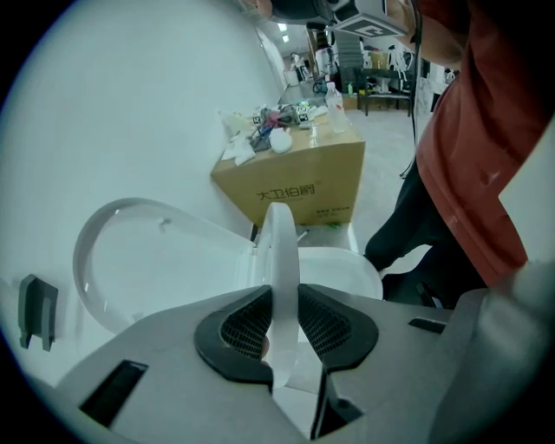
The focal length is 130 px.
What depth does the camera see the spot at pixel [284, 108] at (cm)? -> 69.6 cm.
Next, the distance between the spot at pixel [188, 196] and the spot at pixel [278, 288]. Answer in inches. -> 24.1 in.
